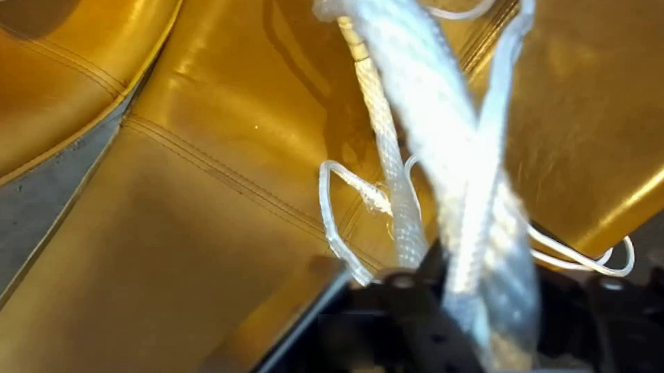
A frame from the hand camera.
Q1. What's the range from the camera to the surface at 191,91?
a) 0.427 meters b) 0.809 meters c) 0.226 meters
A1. a) 0.427 meters

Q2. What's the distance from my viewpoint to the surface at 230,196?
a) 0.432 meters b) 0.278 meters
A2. a) 0.432 meters

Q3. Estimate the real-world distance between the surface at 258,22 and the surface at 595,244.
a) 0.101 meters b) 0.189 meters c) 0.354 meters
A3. c) 0.354 meters

